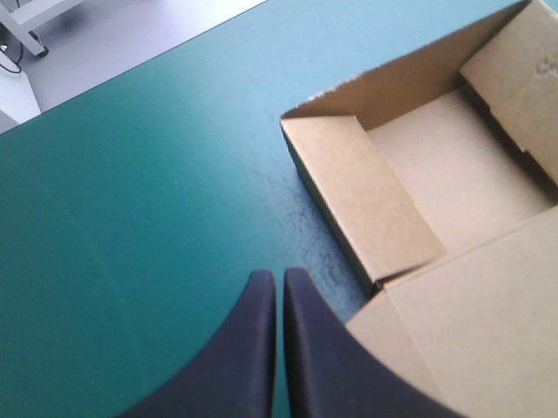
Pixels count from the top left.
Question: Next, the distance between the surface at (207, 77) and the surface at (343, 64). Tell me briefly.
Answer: The distance separating the surface at (207, 77) and the surface at (343, 64) is roughly 169 mm.

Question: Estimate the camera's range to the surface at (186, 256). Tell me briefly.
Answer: The depth of the surface at (186, 256) is 455 mm.

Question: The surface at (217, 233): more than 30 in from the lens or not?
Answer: No.

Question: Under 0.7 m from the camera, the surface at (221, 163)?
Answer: Yes.

